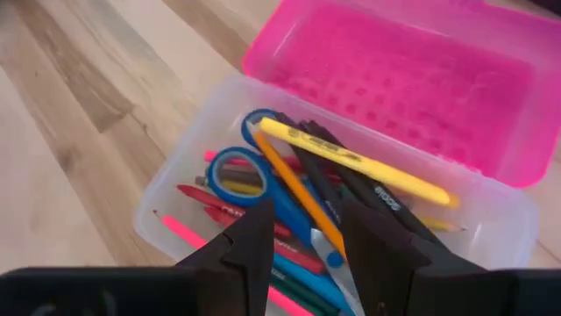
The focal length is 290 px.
**the depth at the yellow marker near (351, 158) in inches?**
approx. 7.0 inches

**What's the distance between the blue-handled scissors near (237, 167) and pixel (407, 250) in inches?**
approx. 6.2 inches

**From the camera, how far is pixel (140, 119) in inches?**
approx. 10.2 inches

**between the school supplies near (303, 192) and the blue-handled scissors near (237, 167) which is further from camera**
the blue-handled scissors

**Which is more close to camera, pixel (530, 192) or pixel (407, 250)?**
pixel (407, 250)

**Depth to pixel (487, 88), please. Answer in inches.**
approx. 8.7 inches

**What's the distance between the school supplies near (303, 192) and the yellow marker near (351, 158) in inches?**
approx. 1.5 inches

